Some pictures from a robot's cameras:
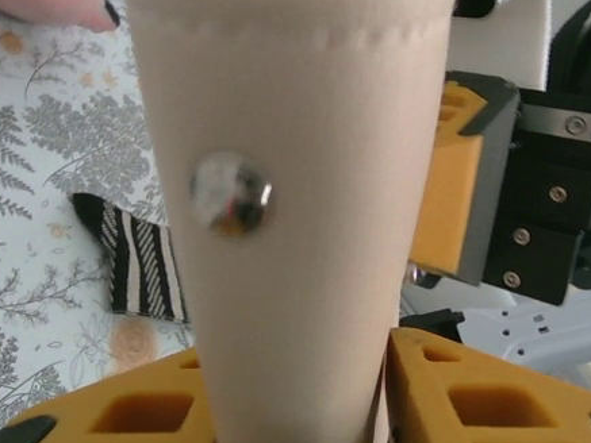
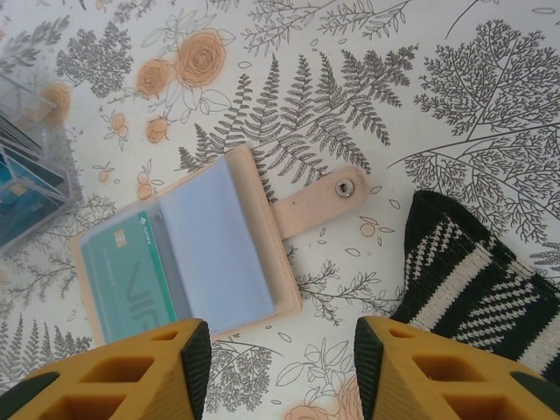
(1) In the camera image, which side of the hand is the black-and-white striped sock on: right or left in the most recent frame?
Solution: Right
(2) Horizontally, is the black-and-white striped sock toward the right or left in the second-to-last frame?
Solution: Left
